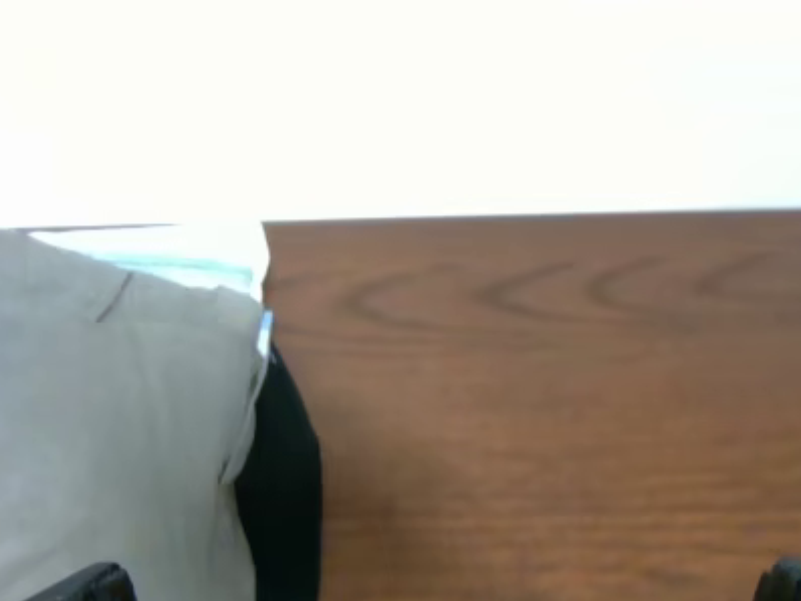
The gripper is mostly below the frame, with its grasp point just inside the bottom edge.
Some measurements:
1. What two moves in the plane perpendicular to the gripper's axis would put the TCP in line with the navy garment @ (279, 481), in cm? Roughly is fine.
10 to the left, then 16 down
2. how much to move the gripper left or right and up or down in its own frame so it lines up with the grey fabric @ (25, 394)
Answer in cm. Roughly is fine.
25 to the left, then 12 down
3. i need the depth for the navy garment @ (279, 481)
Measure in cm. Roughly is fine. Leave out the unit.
39
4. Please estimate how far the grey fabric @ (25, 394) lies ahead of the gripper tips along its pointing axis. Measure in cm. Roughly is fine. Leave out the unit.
27
